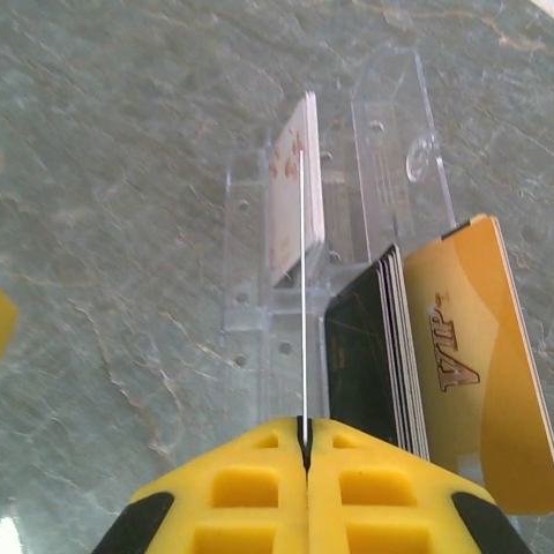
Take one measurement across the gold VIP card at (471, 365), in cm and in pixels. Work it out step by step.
True span ≈ 8.7 cm
Edge pixels: (439, 240), (509, 513)
Apparent span = √((509 - 439)² + (513 - 240)²) = 282 px
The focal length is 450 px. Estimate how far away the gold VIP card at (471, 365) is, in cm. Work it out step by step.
Depth = focal length × true span / apparent span = 450 × 8.7 / 282 = 13.9 cm
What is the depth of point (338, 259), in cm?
26.9
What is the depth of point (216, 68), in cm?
33.8
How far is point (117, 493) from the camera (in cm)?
21.4
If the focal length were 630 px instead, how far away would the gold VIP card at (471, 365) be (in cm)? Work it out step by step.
Depth = focal length × true span / apparent span = 630 × 8.7 / 282 = 19.4 cm
